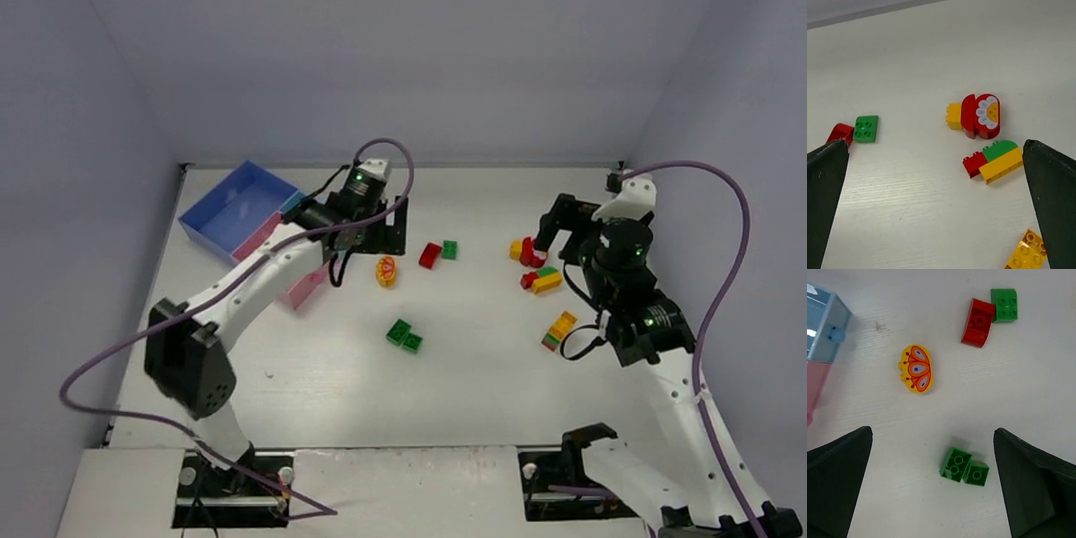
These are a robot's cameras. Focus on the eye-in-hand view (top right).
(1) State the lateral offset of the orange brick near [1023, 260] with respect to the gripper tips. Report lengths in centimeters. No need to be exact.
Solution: 10 cm right.
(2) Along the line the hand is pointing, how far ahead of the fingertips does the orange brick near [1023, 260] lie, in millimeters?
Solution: Approximately 11 mm.
